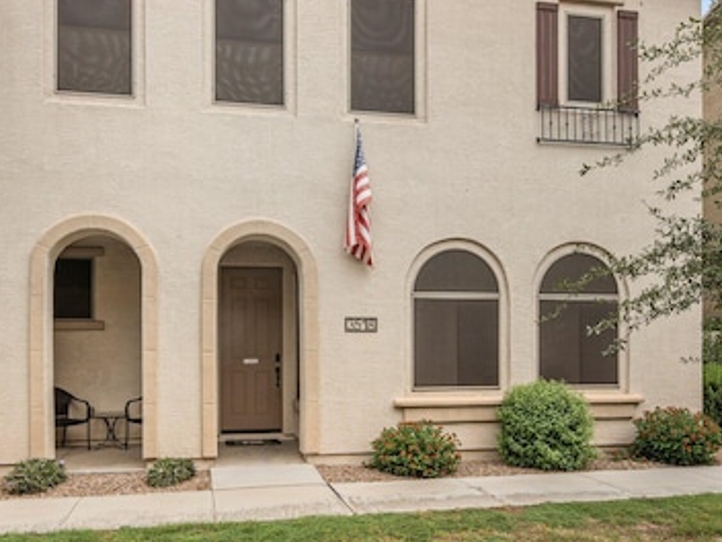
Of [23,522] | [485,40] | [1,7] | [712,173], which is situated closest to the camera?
[712,173]

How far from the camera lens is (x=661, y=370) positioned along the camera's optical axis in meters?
10.5

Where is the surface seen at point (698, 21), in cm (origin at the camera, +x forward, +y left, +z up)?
(538, -258, 192)

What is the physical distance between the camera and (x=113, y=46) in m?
8.60

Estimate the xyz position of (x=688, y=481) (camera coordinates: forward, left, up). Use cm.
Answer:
(888, -400, -257)

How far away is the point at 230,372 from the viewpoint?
10478 mm

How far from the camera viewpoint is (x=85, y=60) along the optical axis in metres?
8.52

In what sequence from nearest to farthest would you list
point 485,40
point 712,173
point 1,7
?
point 712,173 < point 1,7 < point 485,40

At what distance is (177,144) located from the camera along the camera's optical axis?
8.76m

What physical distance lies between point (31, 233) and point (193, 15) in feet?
11.4

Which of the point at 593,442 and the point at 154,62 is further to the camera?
the point at 593,442

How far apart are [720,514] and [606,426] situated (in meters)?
2.76

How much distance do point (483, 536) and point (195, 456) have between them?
397 cm

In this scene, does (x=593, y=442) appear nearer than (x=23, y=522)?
No

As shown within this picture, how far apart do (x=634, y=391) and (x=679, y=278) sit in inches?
221

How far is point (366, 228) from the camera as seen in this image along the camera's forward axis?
906cm

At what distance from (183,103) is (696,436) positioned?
27.0 ft

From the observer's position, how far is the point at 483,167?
9.79 m

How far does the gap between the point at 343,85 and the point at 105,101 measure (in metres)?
3.15

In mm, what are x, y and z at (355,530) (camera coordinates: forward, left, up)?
(6621, 64, -2435)

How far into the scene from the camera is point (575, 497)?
804 centimetres

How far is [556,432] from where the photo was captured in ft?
30.6
